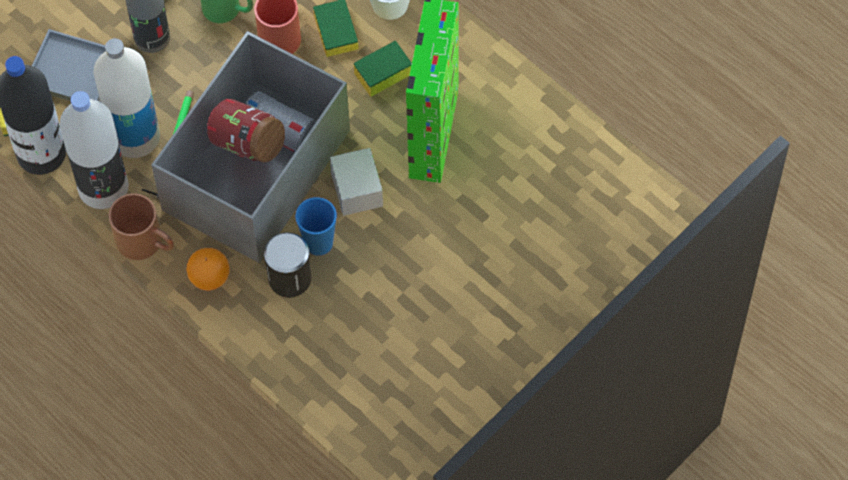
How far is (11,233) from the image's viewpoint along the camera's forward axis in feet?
17.696

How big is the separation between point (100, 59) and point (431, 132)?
566 millimetres

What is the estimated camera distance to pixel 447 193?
4498 millimetres

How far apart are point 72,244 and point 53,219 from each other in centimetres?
7.2

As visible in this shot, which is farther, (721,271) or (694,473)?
(694,473)

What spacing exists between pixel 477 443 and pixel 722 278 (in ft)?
2.239

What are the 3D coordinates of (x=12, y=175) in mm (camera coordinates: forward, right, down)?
(5453, -866, -136)

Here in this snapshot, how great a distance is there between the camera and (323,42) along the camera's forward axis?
4.601m

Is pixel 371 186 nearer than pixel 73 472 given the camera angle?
Yes

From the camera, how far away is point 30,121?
14.275 feet

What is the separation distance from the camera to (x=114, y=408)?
5.219m

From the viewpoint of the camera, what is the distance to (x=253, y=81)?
15.052 ft

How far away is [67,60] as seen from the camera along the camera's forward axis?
15.155ft

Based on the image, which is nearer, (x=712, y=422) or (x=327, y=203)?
(x=327, y=203)

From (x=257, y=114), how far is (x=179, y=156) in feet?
0.558

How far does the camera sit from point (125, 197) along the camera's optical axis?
4.398 meters

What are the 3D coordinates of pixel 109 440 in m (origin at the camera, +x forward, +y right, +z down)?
(5.188, -0.630, 0.401)
